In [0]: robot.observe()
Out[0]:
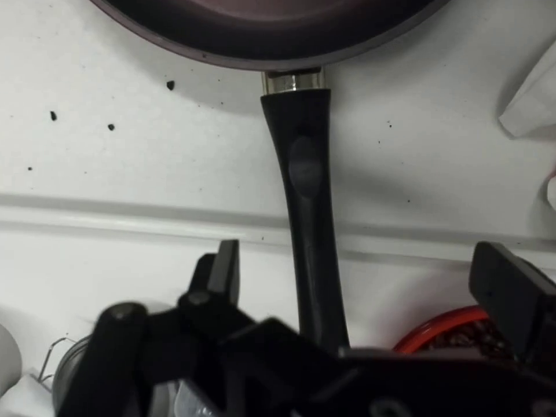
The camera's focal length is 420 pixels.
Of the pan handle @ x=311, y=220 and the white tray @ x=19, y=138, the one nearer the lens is the pan handle.
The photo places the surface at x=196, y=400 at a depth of 25.4 cm.
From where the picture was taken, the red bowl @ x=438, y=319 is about 27.5 cm away.
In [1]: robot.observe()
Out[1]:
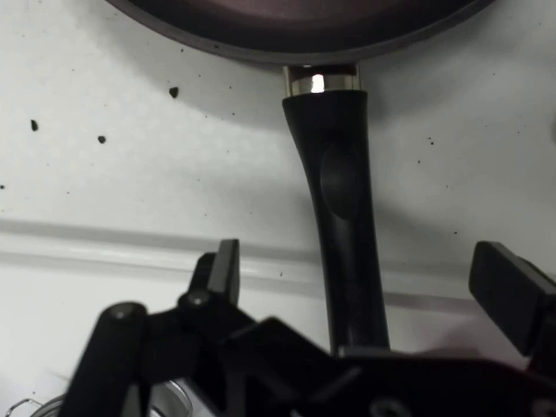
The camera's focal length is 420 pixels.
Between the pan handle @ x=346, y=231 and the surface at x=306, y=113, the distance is 6.1 cm.
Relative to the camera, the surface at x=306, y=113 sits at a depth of 20.6 cm.
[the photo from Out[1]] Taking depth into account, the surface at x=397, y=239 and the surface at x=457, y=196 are 4.5 cm apart.
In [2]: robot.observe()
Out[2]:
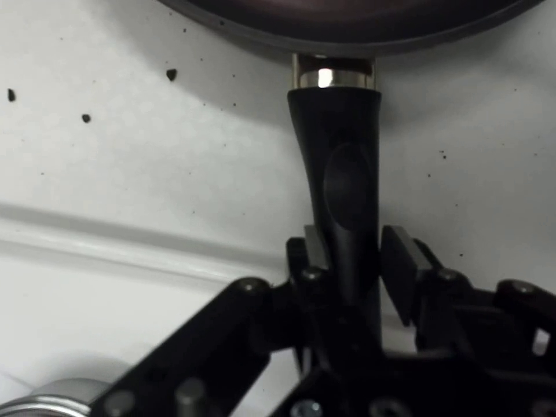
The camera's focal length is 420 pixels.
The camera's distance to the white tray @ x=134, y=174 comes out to 23.5 cm.
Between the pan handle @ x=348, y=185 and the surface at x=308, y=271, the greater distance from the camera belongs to the pan handle @ x=348, y=185.
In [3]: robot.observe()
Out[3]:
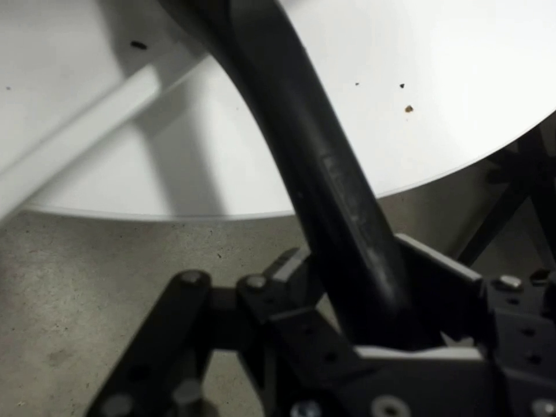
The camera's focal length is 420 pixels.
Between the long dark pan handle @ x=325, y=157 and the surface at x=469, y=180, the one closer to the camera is the long dark pan handle @ x=325, y=157.
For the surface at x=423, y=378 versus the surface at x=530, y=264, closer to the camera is the surface at x=423, y=378.
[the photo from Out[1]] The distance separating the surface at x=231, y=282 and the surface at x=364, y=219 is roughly 8.3 cm.
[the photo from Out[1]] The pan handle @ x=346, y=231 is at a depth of 19.1 cm.
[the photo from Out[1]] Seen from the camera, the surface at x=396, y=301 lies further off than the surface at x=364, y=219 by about 6.9 cm.
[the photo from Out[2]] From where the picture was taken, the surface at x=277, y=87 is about 23.7 cm away.
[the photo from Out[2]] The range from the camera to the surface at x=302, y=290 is 12.3 cm.
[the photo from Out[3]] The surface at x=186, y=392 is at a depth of 8.5 cm.
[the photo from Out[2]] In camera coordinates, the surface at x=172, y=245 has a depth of 23.5 cm.
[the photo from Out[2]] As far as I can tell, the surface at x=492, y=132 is 24.2 cm from the camera.
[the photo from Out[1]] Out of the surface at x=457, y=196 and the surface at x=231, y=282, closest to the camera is the surface at x=231, y=282.
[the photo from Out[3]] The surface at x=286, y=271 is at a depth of 12.8 cm.
